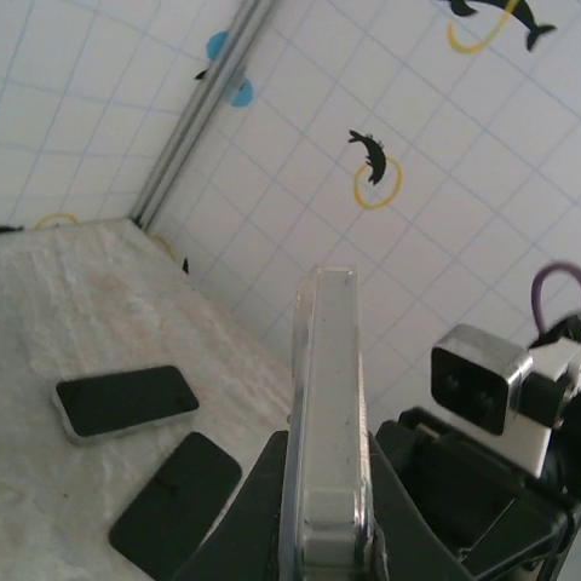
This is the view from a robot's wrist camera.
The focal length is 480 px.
1. If a loop walks image rows from top to bottom, which of the flat black slab at pixel (177, 502) or the pale-rimmed dark handset at pixel (126, 402) does it hit last?
the flat black slab
2. To spot the flat black slab at pixel (177, 502) near the end of an edge-to-edge sweep of the photo, should the sweep begin at the left or right edge?
right
